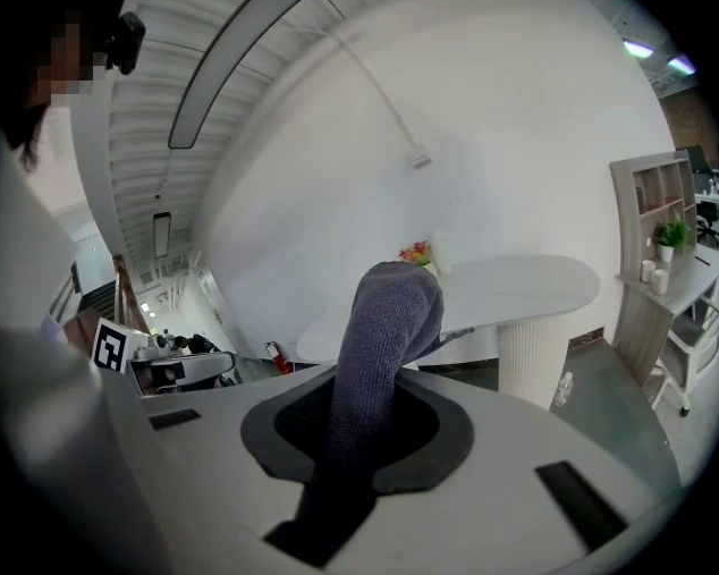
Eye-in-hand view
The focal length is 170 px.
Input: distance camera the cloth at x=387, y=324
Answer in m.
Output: 0.091
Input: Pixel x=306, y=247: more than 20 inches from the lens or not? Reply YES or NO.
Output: YES
